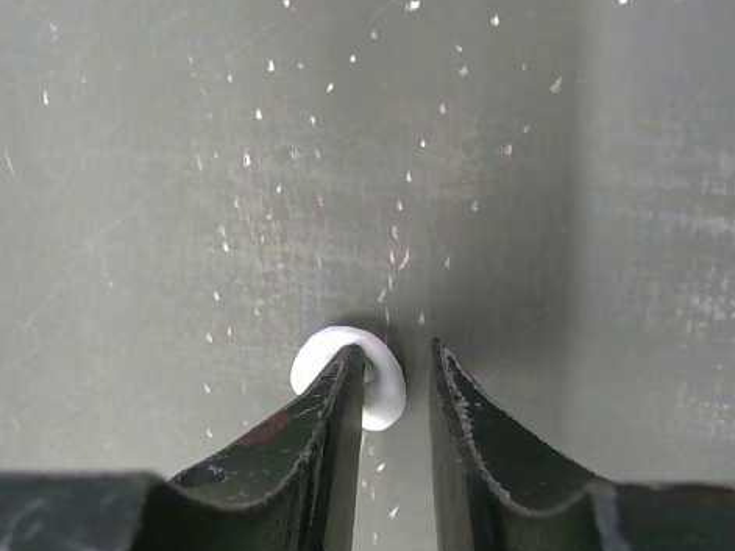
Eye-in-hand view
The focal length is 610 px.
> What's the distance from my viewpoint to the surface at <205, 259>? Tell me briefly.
The surface at <205, 259> appears at a camera distance of 6.6 in.
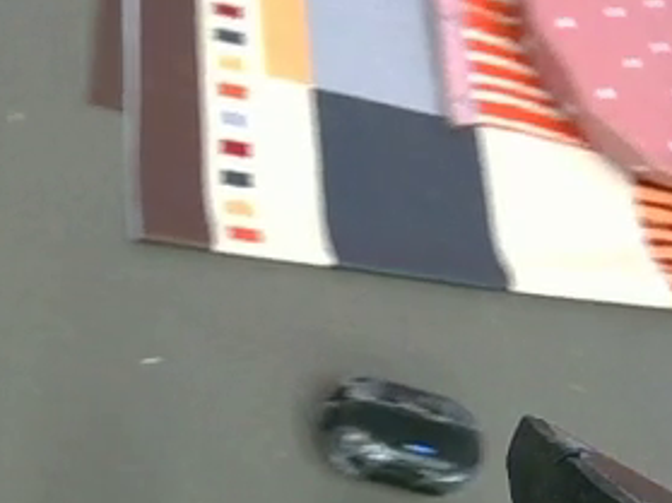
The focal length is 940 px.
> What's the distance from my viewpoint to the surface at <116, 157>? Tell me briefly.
The surface at <116, 157> appears at a camera distance of 14.4 in.
